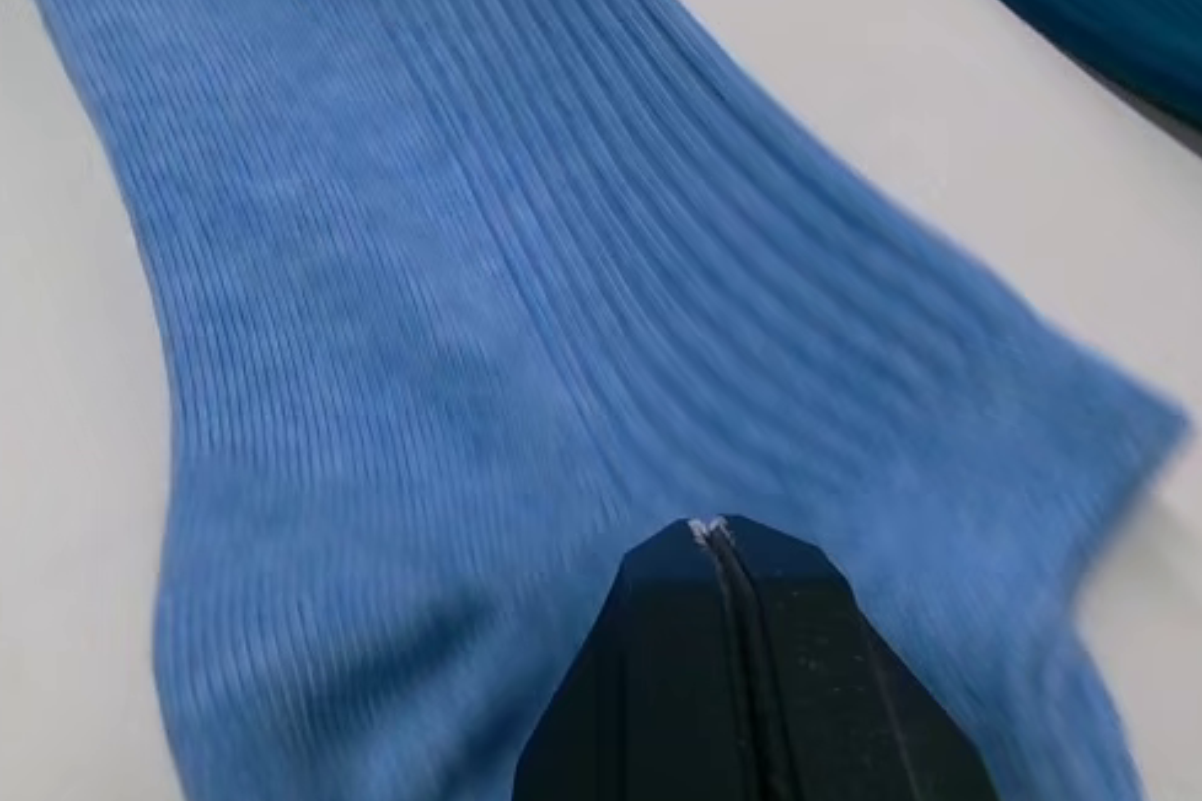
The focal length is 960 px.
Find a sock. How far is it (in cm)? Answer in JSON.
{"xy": [514, 288], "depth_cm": 11.8}
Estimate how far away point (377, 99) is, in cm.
13.2
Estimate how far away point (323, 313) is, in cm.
11.2
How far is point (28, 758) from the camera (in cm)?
8.5
